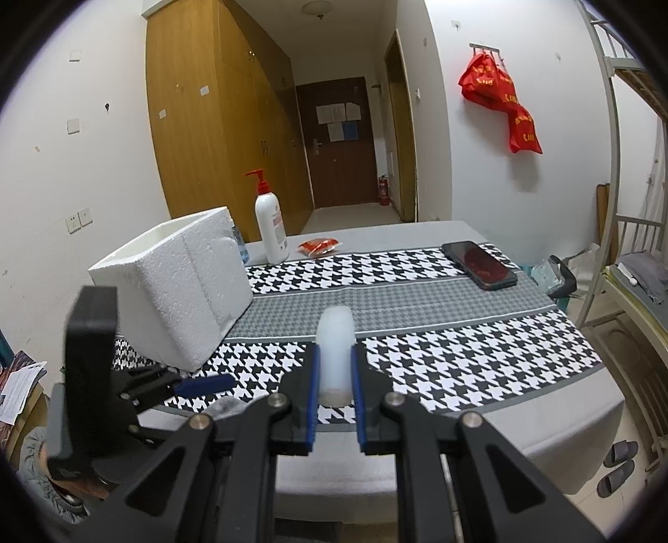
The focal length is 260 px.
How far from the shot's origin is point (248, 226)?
162.1cm

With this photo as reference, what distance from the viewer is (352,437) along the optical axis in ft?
0.640

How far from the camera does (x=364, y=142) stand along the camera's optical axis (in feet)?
11.200

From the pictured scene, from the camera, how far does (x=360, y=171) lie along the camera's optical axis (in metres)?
3.660

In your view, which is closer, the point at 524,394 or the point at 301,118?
the point at 524,394

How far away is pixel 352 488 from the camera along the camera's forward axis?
15.4cm

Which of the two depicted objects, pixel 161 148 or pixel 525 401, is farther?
pixel 161 148

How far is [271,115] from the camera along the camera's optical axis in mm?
2060

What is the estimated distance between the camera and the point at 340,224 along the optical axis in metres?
3.172

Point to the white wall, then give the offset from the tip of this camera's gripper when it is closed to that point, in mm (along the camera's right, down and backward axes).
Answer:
(480, 153), offset (806, -761, -984)

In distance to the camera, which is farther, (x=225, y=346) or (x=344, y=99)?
(x=344, y=99)

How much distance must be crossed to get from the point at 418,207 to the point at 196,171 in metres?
1.785

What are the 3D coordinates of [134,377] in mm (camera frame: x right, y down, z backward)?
(-164, 76, -152)

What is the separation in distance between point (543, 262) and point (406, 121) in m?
1.965

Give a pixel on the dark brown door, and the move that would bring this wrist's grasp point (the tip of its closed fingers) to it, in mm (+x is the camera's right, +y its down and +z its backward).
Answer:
(338,119), offset (64, -2493, -3124)

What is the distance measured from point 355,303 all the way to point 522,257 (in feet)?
5.330

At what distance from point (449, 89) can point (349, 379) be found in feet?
4.859

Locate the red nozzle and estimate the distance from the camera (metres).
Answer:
(263,187), 0.467 metres

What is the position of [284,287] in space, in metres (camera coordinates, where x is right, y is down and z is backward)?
(-0.086, 0.006, -0.439)

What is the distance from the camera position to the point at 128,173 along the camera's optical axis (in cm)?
106.8
